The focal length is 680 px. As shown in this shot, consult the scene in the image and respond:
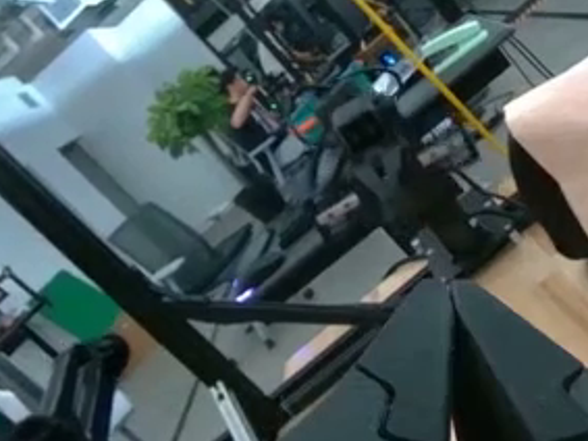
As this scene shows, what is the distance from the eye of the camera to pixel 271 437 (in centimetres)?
94.1

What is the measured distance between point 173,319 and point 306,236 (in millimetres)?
501

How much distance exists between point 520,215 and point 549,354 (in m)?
0.818

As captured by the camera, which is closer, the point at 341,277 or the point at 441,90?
the point at 441,90

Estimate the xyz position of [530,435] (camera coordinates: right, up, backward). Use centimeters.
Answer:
(2.3, -2.1, -6.3)

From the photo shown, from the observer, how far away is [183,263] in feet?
12.703

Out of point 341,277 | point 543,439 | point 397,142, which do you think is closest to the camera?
point 543,439

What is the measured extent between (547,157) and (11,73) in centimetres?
497.7

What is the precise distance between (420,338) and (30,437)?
0.938 meters

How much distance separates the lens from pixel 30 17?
4.878 m

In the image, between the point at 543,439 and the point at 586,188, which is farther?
the point at 586,188

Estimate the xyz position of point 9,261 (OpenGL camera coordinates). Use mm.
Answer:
(-2170, -305, -5621)

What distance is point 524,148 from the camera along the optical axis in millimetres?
532

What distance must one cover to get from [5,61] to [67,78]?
42.0 centimetres

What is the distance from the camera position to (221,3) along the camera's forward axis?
4828 mm

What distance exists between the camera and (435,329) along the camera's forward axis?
0.279ft

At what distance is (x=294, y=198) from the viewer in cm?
162.1

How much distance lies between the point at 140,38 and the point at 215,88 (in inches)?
145.71

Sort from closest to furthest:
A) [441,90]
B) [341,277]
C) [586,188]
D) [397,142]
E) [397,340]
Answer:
[397,340] → [586,188] → [397,142] → [441,90] → [341,277]

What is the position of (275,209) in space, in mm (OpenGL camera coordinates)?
(-43, 31, -1801)

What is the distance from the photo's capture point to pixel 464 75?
116.3cm

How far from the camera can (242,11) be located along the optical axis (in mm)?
4692

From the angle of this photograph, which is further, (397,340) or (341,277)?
(341,277)
